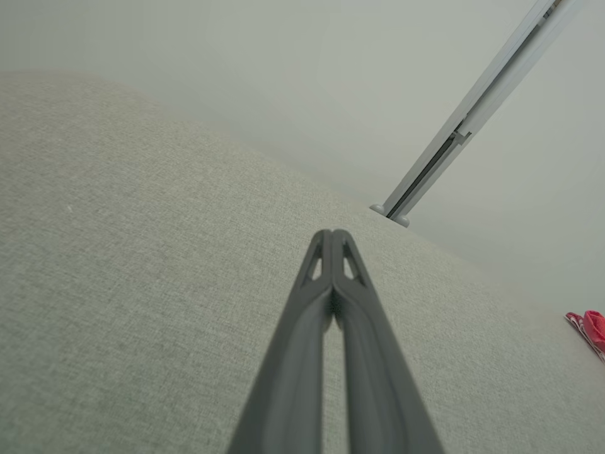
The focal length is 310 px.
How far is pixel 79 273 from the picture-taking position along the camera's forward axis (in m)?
0.195

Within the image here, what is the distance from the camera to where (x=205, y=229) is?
268mm

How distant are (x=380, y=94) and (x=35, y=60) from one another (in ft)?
2.708

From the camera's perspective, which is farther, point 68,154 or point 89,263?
point 68,154

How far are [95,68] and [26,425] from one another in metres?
0.855

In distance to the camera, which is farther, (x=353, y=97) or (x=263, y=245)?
(x=353, y=97)

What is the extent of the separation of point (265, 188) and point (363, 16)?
48.6cm

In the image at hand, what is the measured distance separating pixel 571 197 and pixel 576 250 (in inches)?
7.44

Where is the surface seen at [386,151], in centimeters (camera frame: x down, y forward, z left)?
(-19.0, 74.7, -20.8)

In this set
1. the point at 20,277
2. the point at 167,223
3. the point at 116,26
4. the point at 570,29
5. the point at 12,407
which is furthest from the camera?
the point at 116,26

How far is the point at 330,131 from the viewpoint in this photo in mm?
748

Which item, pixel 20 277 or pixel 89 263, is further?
pixel 89 263

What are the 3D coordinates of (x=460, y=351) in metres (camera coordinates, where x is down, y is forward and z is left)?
(0.123, 0.280, -0.156)

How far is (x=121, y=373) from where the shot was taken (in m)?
0.164

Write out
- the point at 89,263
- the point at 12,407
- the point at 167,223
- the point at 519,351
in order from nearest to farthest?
the point at 12,407 → the point at 89,263 → the point at 167,223 → the point at 519,351

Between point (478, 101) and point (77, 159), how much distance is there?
2.408ft

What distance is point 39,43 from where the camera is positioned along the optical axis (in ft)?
2.512

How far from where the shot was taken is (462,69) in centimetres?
62.6

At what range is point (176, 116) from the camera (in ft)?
1.415

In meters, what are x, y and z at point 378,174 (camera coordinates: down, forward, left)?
(-0.138, 0.782, -0.197)

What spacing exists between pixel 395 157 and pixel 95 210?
66.1cm

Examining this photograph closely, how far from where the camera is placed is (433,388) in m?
0.233

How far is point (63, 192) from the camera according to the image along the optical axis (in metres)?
0.238
